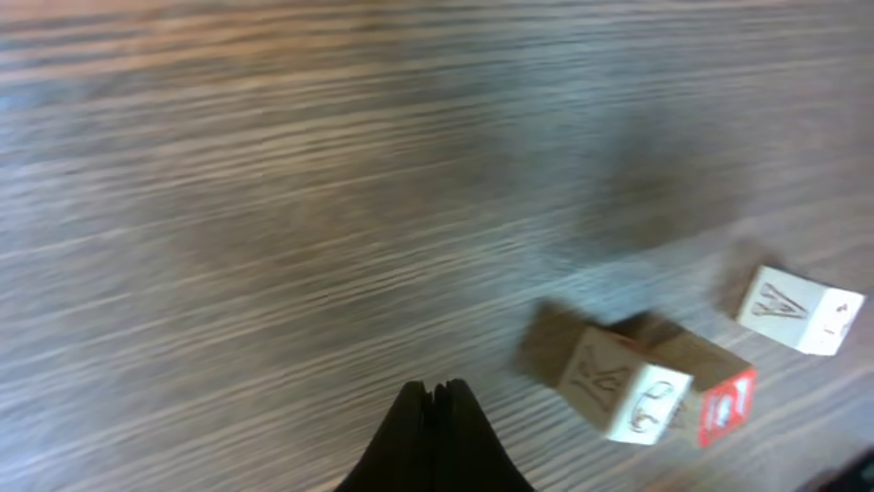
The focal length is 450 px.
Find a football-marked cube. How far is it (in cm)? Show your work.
Position in the image: (796, 309)
Edges: (788, 346), (809, 281)
Size in the image = sqrt((809 - 788)**2 + (346 - 281)**2) = 68 px
True size ~ 3.1 cm
Depth = focal length * true size / size in the image = 450 * 3.1 / 68 = 20.5 cm
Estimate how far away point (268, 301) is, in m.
0.12
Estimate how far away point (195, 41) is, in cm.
9.3
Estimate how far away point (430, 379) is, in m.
0.15
